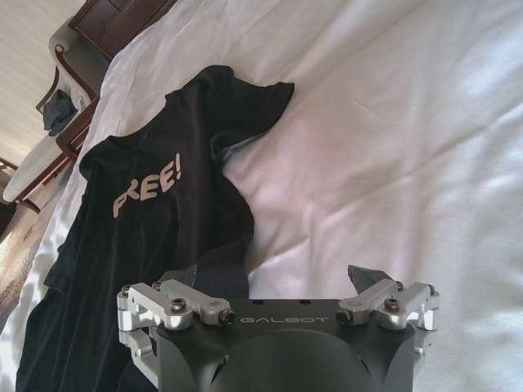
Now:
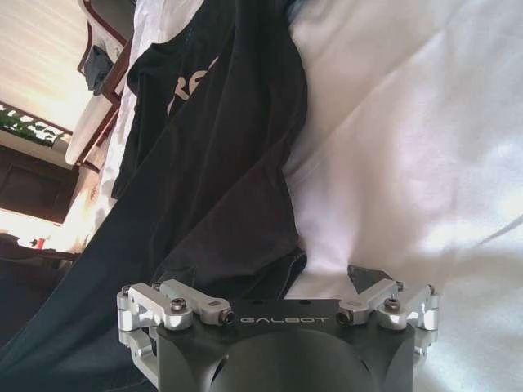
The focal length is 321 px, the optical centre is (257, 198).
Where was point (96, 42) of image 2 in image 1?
[61, 86]
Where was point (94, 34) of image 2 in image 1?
[60, 79]
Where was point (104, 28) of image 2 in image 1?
[71, 77]
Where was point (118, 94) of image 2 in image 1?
[75, 148]
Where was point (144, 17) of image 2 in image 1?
[111, 90]
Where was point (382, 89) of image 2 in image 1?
[269, 262]
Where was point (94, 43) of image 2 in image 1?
[59, 87]
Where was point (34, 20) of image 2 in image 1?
out of view
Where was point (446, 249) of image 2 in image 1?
out of view
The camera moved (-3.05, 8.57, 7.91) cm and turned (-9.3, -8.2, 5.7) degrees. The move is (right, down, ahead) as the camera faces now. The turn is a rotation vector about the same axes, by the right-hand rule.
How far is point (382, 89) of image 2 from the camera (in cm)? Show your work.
Same point in image 1: (269, 262)
Lens distortion: small
Corrected for the turn = (269, 262) rotated by (9.3, 8.2, -5.7) degrees = (319, 206)
Disparity in y = 206 - 89 = 117 px
Pixels from centre = 206 - 198 = 8 px
Depth = (focal length · move down - pixels from centre · move ahead) / disparity = (321 · 8.57 - 8 · 7.91) / 117 = (2750.97 - 63.28) / 117 = 2687.69 / 117 = 23.0 cm
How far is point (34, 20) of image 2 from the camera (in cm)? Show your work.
Same point in image 1: out of view, so can't triangulate
Depth by eye ≈ 316.1 cm
